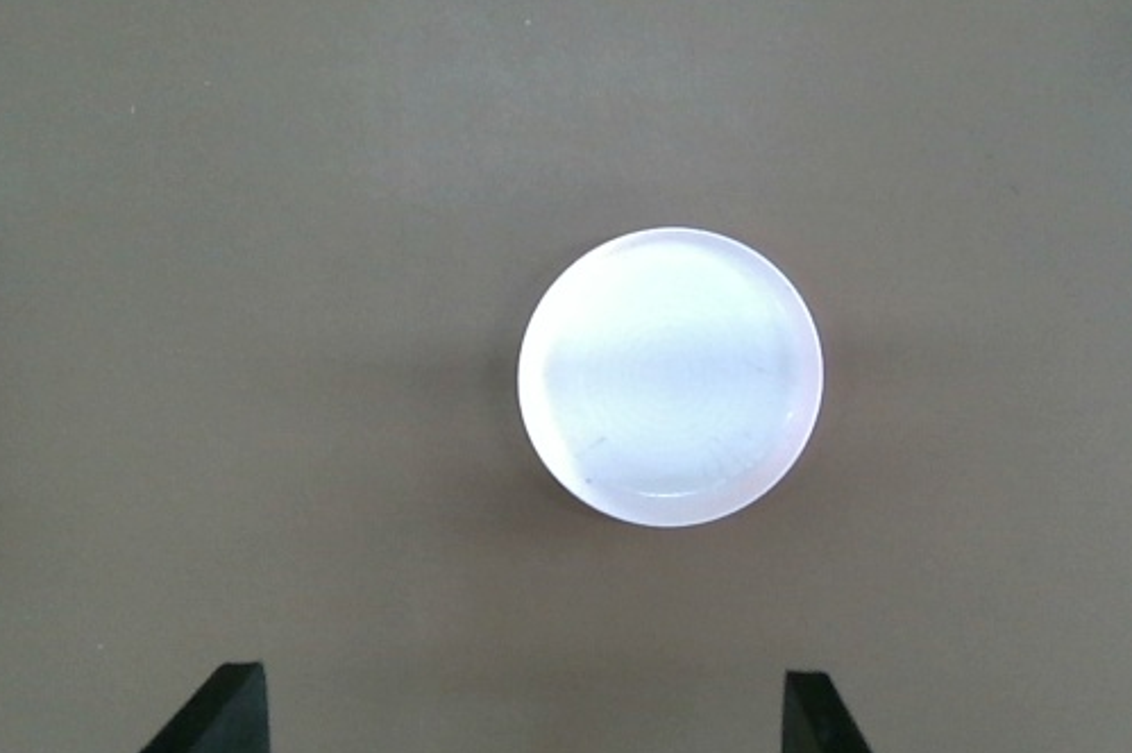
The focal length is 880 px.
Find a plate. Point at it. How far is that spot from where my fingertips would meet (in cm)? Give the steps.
Where the fingertips would meet: pixel (532, 690), depth ≈ 16.4 cm
Plate: pixel (672, 379), depth ≈ 54.8 cm
Ahead = object depth − fingertip depth = 54.8 − 16.4 = 38.4 cm
Right of the fingertips ≈ 6.2 cm
Down from the fingertips ≈ -5.4 cm
Straight-line distance = √(ahead² + right² + down²) = √(38.4² + 6.2² + (-5.4)²) = 39.3 cm
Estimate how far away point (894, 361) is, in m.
0.551
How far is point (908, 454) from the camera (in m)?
0.562
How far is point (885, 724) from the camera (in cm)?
59.5
